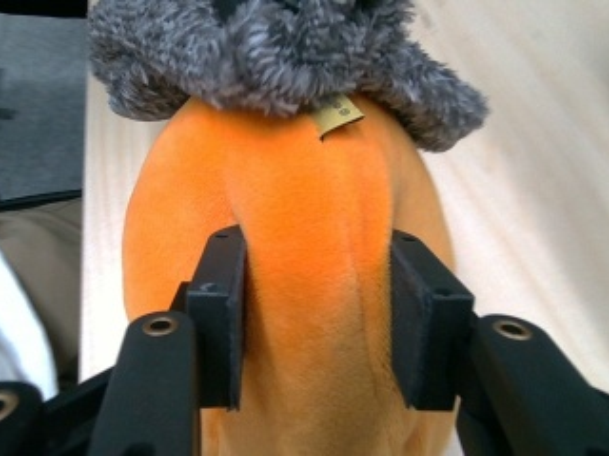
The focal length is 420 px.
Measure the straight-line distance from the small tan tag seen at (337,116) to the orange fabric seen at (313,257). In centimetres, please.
about 3.3 centimetres
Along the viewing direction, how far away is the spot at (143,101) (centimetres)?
about 13.8 centimetres
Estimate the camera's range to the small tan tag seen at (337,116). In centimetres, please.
about 9.5 centimetres
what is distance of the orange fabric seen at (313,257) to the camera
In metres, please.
about 0.088 metres
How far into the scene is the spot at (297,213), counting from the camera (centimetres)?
about 9.0 centimetres
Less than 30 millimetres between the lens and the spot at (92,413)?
no
